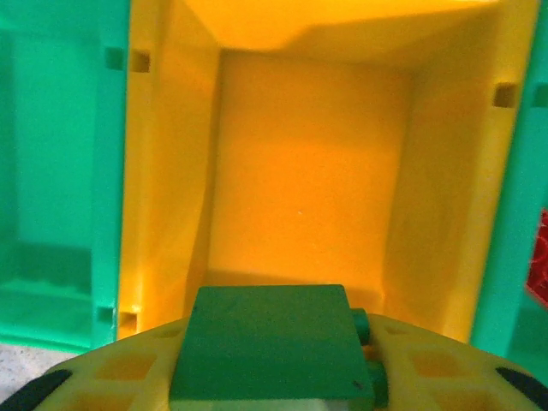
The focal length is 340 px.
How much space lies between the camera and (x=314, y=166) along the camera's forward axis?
0.178m

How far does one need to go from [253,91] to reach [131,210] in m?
0.094

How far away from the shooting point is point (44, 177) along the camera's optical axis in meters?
0.195

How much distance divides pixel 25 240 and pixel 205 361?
193 mm

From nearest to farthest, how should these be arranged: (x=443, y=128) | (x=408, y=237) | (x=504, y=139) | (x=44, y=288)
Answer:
(x=504, y=139)
(x=443, y=128)
(x=408, y=237)
(x=44, y=288)

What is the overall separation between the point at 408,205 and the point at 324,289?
0.284 feet

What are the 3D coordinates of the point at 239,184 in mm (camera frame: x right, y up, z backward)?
(-20, 13, -183)

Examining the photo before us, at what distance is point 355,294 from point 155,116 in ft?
0.464

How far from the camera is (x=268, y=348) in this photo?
7.3 centimetres

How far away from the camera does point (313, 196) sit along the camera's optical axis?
18.1cm

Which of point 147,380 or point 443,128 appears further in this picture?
point 443,128

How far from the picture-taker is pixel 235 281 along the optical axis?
0.193 meters

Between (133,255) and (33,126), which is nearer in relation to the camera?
(133,255)

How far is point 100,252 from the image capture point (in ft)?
0.382

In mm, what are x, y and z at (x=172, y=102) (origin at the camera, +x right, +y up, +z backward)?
(-36, 38, -119)

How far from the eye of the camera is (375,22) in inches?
4.54

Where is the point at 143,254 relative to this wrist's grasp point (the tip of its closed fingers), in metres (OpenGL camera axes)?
(-0.047, 0.019, -0.023)

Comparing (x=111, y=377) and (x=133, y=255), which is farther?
(x=133, y=255)

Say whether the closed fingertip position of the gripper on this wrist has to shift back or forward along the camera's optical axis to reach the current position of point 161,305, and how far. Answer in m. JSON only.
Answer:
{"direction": "forward", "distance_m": 0.041}

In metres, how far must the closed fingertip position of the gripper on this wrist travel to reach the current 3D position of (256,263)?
0.098

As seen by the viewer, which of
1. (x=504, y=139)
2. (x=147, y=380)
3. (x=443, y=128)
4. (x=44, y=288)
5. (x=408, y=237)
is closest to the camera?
(x=147, y=380)

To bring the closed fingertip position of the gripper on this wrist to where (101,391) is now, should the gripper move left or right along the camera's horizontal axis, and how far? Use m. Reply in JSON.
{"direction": "left", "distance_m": 0.032}

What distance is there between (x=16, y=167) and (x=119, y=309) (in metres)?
0.137

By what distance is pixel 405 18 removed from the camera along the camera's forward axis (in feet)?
0.359

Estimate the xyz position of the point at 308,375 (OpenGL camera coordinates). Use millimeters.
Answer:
(7, -33, -67)

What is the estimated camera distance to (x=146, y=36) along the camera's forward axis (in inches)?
4.08

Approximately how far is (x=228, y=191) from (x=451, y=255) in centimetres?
11.5
